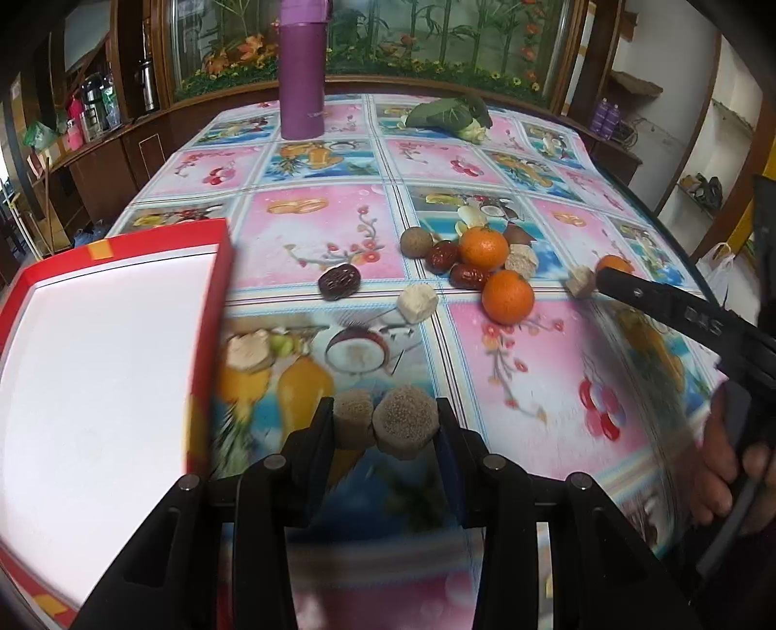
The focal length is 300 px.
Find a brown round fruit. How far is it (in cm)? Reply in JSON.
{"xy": [416, 243], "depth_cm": 19.5}
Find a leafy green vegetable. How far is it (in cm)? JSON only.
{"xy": [446, 114], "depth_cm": 36.9}
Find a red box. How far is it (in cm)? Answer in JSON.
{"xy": [216, 310], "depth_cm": 15.4}
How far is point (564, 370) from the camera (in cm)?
16.3
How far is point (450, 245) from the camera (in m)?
0.194
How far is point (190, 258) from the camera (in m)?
0.181
